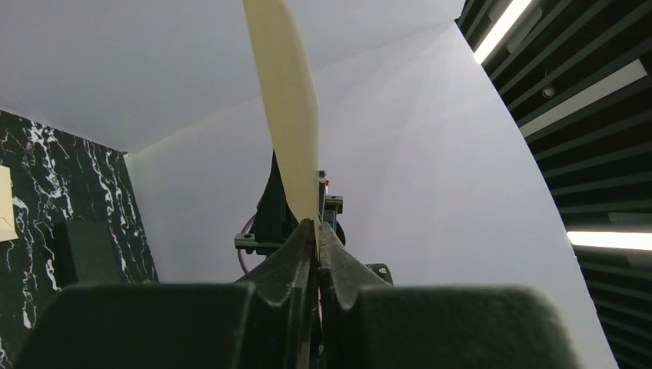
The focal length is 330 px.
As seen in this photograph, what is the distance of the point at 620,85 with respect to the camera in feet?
6.374

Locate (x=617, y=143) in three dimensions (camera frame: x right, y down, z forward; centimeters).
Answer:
(187.0, -27.9, 205.9)

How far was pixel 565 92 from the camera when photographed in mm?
2287

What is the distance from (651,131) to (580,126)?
42.3cm

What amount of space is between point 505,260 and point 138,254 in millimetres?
863

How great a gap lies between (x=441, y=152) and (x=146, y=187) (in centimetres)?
78.8

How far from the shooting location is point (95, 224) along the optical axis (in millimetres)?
653

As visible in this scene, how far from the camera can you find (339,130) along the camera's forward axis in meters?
0.862

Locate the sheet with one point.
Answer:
(289, 108)

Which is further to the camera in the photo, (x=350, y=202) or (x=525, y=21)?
(x=525, y=21)

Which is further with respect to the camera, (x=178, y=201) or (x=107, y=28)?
(x=178, y=201)

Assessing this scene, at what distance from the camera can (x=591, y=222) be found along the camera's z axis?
8.082ft

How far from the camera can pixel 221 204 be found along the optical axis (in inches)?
34.75

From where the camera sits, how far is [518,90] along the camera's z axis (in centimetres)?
268.3

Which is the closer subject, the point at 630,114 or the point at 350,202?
the point at 350,202

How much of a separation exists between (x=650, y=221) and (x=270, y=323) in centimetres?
292.6

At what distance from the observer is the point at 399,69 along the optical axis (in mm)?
869

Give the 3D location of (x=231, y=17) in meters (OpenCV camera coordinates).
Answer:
(-0.166, -0.320, 0.619)
